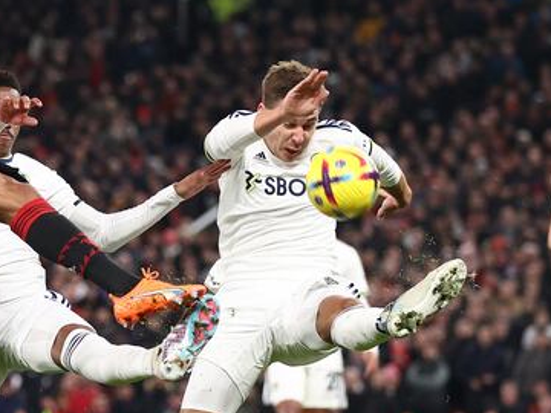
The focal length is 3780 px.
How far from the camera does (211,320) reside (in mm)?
16387

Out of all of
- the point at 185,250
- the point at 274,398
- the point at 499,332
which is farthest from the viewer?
the point at 185,250

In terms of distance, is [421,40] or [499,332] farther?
[421,40]

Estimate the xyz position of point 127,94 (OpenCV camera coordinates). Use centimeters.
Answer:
(-249, -190, 6378)

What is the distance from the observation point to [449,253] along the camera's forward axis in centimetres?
4776

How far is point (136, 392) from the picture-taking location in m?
48.2

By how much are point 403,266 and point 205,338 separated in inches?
1223

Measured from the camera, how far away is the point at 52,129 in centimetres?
6228

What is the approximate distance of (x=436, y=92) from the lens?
187 ft

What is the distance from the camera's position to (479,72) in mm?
56575

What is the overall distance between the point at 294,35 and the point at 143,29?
182 inches

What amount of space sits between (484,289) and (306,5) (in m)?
17.5

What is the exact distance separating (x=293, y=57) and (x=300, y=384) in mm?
29900

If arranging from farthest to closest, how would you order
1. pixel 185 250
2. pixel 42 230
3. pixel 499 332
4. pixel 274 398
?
pixel 185 250, pixel 499 332, pixel 274 398, pixel 42 230

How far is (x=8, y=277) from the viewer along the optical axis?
18846mm

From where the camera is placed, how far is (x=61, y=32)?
224 ft

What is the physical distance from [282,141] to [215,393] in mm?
1882

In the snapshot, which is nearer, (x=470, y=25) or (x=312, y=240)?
(x=312, y=240)

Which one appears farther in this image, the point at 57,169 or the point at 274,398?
the point at 57,169

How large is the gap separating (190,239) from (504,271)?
280 inches

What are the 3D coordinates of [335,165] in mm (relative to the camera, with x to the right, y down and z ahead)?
(294, -198, 18436)

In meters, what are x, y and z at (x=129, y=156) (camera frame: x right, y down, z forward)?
(-2.30, -0.78, 59.40)

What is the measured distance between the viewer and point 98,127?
61.5 metres
